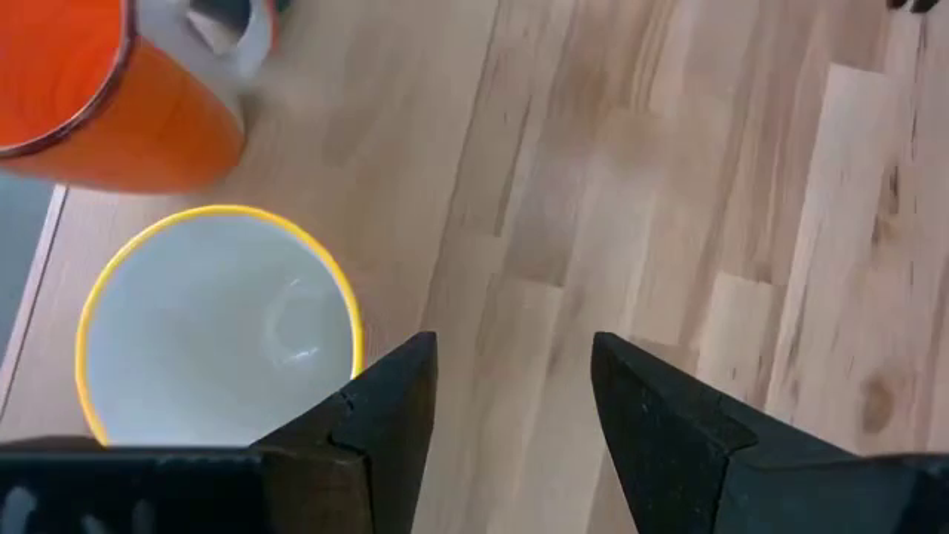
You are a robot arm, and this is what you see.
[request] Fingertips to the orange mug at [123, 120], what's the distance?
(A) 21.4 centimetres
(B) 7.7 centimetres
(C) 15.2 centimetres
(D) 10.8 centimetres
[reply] C
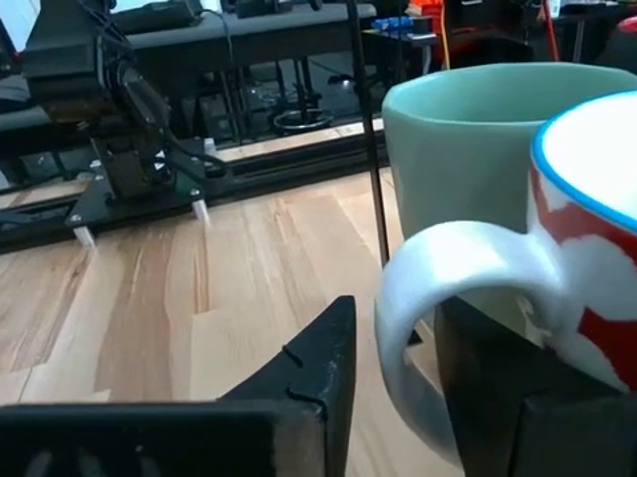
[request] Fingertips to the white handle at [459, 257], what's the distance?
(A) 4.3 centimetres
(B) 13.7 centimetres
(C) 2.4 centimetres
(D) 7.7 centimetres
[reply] A
